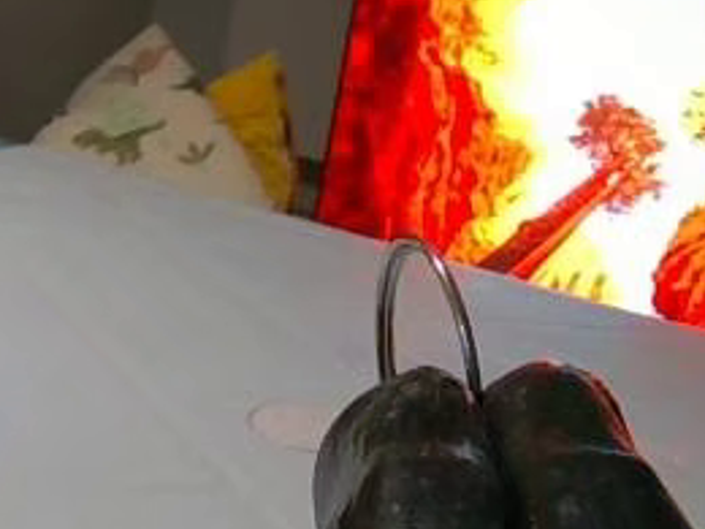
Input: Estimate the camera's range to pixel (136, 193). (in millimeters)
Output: About 807 mm
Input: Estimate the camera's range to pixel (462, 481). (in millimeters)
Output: About 73 mm
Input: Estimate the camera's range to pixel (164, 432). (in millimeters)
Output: About 419 mm
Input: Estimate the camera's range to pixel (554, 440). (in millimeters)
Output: About 81 mm
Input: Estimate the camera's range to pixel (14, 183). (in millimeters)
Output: About 785 mm
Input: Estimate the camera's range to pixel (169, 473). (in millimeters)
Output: About 387 mm
